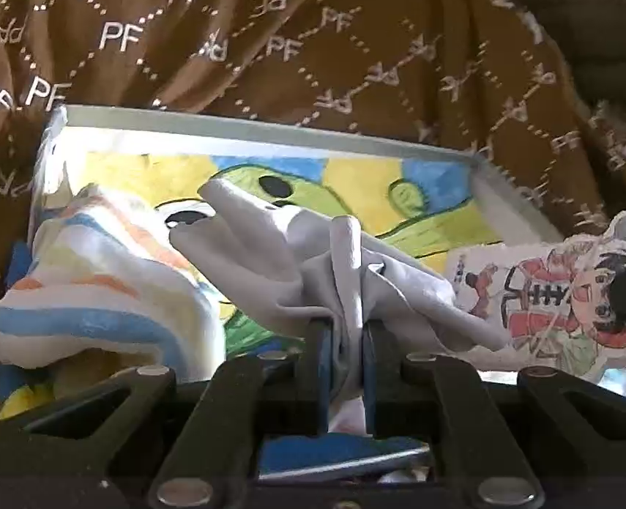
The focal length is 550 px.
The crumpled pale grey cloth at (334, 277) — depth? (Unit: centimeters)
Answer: roughly 14.6 centimeters
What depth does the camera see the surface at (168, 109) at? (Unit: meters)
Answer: roughly 0.384 meters
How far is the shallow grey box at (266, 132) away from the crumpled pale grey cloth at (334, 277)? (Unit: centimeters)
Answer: roughly 26.1 centimeters
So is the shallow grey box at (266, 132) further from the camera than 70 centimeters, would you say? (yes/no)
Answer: no
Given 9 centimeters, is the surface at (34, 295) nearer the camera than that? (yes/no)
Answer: no
